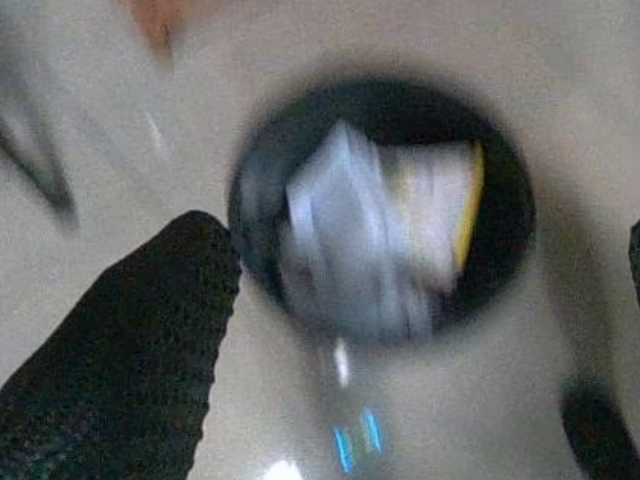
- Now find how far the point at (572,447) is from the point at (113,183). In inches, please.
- about 23.6 in
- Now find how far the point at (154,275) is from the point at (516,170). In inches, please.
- about 19.2 in
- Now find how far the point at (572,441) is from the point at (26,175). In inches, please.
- about 25.0 in
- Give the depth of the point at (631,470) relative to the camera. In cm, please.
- about 62.4 cm
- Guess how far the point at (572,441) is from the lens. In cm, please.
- about 65.5 cm
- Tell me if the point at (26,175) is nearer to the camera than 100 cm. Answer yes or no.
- yes
